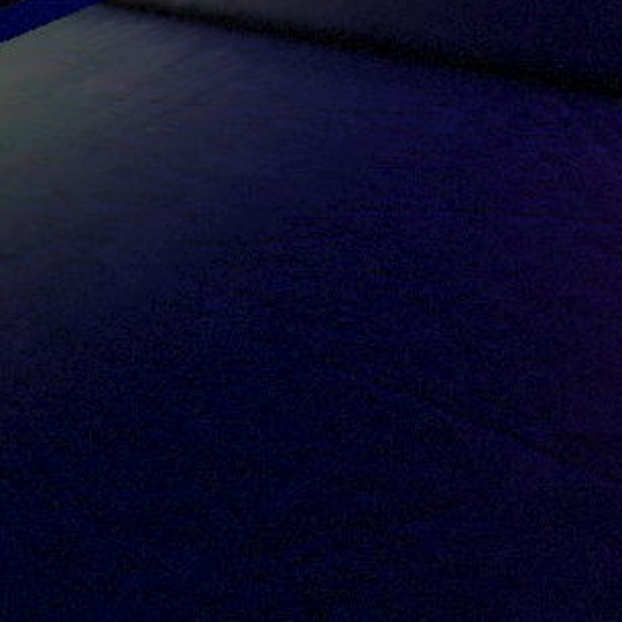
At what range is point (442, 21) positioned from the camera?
2999 millimetres

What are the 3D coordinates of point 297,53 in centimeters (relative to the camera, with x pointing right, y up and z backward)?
(-9, 110, -321)

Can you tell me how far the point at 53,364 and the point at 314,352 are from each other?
2.19 feet

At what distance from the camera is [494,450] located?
53.2 inches

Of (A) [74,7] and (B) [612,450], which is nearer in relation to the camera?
(B) [612,450]

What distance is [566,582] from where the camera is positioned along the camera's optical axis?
43.8 inches

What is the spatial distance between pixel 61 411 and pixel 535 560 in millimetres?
1069

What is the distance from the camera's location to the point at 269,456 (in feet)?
4.45

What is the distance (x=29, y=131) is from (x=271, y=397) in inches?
76.3

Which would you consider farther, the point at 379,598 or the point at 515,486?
the point at 515,486

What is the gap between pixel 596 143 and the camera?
2355 millimetres

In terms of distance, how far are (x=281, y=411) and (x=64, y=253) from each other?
100 centimetres

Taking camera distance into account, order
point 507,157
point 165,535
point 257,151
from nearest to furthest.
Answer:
point 165,535, point 507,157, point 257,151

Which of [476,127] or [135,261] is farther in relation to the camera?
[476,127]

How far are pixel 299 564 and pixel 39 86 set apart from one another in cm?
283

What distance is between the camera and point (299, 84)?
294 centimetres

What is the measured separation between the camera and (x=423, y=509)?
124 cm

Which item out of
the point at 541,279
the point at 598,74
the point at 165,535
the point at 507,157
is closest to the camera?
the point at 165,535

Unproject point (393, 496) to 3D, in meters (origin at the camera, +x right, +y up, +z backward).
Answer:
(0.16, -0.37, -1.26)

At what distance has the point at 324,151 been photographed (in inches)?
96.5

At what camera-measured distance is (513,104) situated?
2.63 m

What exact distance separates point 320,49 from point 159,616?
2745mm

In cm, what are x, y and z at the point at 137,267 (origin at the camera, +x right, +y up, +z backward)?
(-53, 12, -195)
